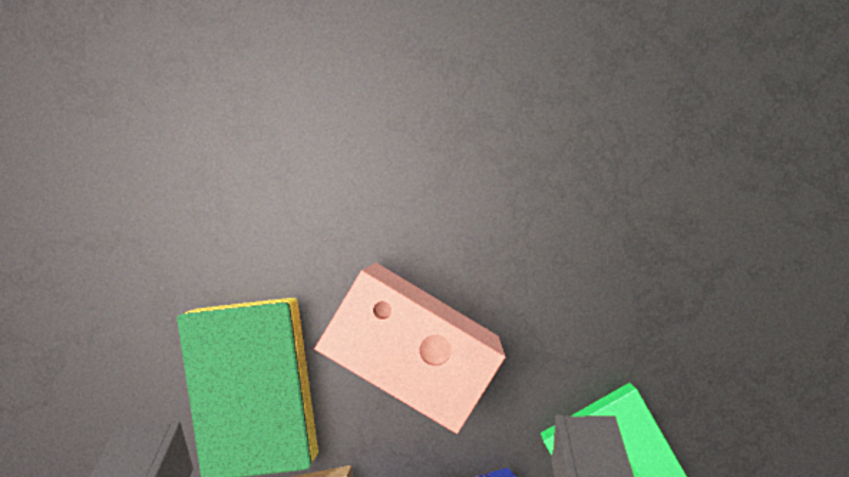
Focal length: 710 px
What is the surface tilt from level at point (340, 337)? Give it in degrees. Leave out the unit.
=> 0
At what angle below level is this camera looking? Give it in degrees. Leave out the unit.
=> 87
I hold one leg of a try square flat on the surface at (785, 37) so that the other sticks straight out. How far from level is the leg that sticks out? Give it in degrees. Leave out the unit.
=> 90
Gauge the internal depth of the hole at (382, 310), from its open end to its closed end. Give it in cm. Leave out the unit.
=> 1
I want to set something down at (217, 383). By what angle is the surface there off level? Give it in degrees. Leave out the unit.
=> 0
